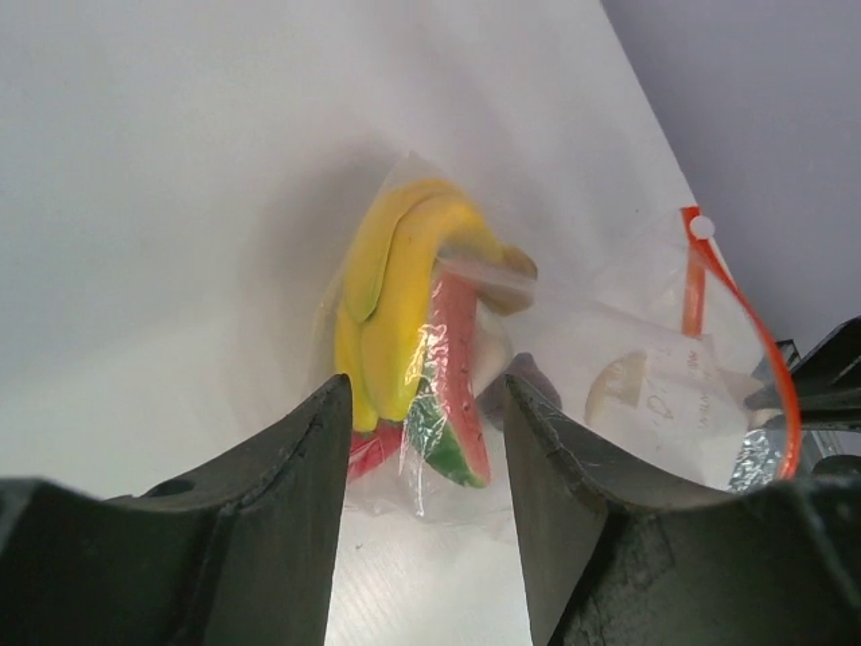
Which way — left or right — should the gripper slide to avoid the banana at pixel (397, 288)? Right.
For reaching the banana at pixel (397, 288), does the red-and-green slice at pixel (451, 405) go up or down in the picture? Up.
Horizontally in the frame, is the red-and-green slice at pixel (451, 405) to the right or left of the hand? Right.
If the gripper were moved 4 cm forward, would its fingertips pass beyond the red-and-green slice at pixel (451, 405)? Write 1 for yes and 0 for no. 0
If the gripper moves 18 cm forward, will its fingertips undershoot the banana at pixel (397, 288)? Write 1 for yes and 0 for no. 0
